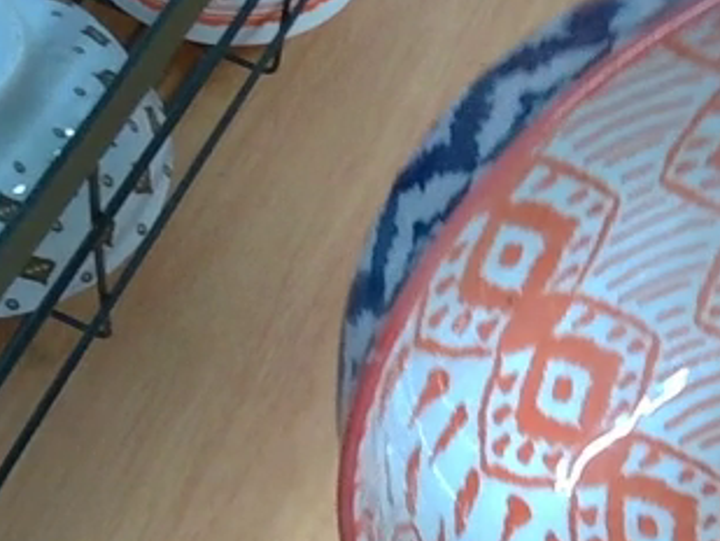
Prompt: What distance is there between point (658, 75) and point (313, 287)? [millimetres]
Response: about 229 mm

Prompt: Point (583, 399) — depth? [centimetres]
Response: about 16.0 cm

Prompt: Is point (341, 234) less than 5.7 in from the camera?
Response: nope

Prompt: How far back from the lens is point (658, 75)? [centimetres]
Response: about 12.1 cm

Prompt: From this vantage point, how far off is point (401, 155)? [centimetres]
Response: about 37.1 cm

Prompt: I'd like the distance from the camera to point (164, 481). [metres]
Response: about 0.301 m

